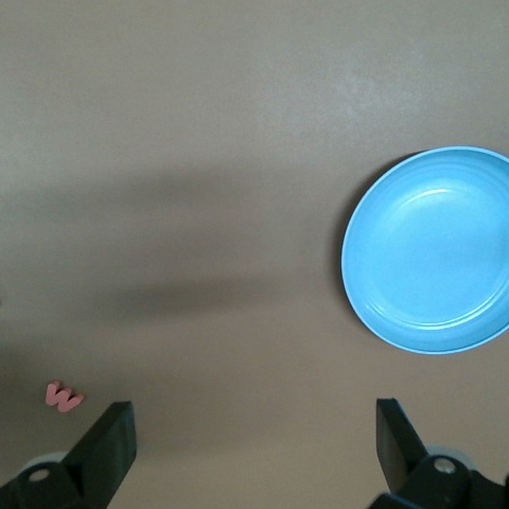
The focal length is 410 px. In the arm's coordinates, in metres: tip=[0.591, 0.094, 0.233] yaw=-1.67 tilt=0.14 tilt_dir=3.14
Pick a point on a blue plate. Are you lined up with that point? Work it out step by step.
Blue plate: at (450, 249)
Spot straight below the gripper: (265, 256)
Gap right in the picture ≈ 0.176 m
Gap up in the picture ≈ 0.004 m
Picture right, in the arm's axes = (cos(yaw), sin(yaw)) = (cos(-1.67), sin(-1.67)) = (-0.099, -0.995)
Picture up, in the arm's axes = (-sin(yaw), cos(yaw)) = (0.995, -0.099)
Move = gap right × picture right + gap up × picture up = 0.176 × (-0.099, -0.995) + 0.004 × (0.995, -0.099) = (-0.013, -0.176) m
Target = tip + move = (0.591, 0.094) + (-0.013, -0.176) = (0.578, -0.082) m
Distance to move = √((-0.013)² + (-0.176)²) = 0.176 m
Lined up (within 0.02 m)? 0.176 ≥ 0.02, so no
